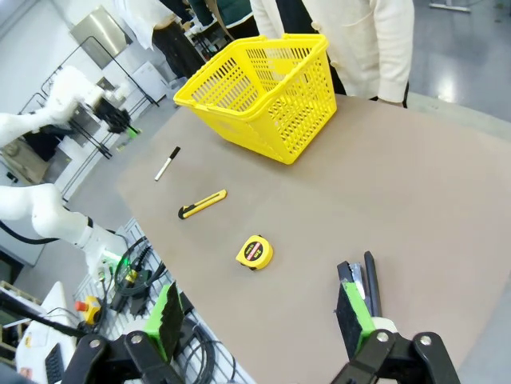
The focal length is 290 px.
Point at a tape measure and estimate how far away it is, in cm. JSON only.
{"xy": [256, 254], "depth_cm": 51.5}
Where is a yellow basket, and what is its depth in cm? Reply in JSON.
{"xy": [243, 87], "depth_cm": 80.0}
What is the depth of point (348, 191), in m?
0.52
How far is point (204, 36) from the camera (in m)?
2.75
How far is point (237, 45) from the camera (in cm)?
72.7
